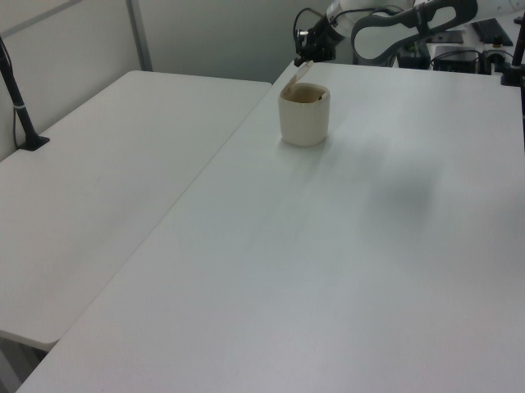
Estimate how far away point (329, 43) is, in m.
1.206
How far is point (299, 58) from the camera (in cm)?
130.6
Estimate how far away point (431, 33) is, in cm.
97.6
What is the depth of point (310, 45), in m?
1.249
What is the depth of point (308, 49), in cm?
125.8
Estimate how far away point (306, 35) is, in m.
1.233
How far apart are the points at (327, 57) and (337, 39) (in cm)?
9.5
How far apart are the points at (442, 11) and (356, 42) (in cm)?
18.1
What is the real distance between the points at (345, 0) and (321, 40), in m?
0.116
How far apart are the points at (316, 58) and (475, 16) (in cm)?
44.2
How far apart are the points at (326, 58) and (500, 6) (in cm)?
45.8
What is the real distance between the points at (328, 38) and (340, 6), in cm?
8.5
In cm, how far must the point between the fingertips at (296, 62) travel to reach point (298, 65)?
1.3
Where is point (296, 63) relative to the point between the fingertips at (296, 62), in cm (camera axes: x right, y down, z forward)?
-0.1, 0.6, -1.4
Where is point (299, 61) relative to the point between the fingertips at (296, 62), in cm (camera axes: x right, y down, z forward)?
0.7, 0.4, -2.1
